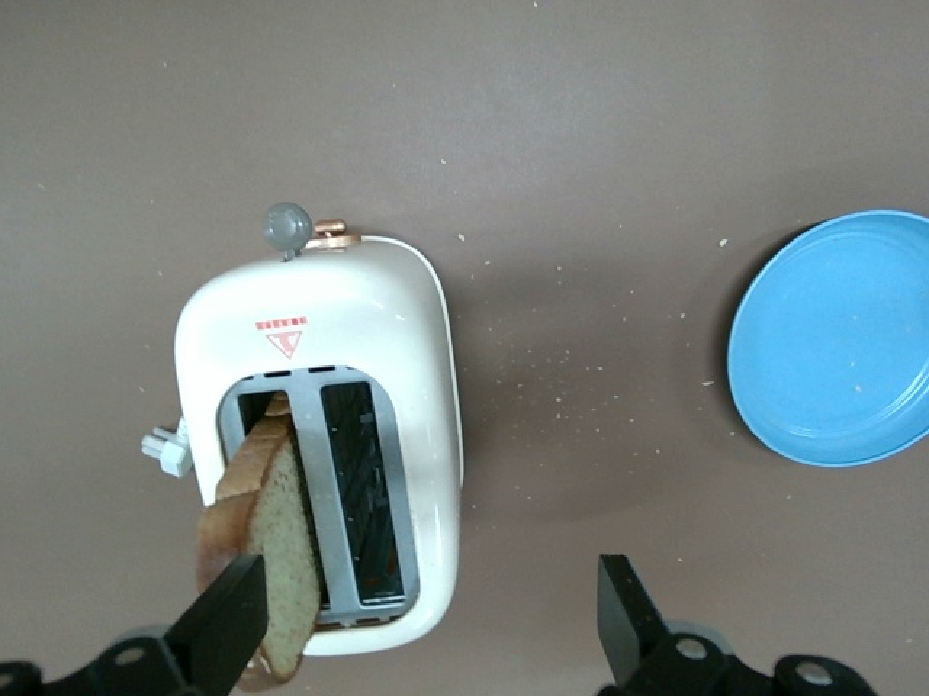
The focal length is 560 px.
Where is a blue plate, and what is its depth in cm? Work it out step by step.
Position in the image: (831, 329)
Opposite edges: (828, 222), (828, 466)
Size in pixels = 466 - 222 = 244 px
Physical size: about 19.2 cm
Depth = focal length * physical size / size in pixels = 560 * 19.2 / 244 = 44.1 cm
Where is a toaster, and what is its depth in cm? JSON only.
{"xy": [337, 325], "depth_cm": 26.5}
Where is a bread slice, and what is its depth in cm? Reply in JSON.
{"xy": [259, 515], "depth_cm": 23.8}
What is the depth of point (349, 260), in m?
0.275
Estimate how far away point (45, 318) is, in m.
0.425
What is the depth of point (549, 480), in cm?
46.8
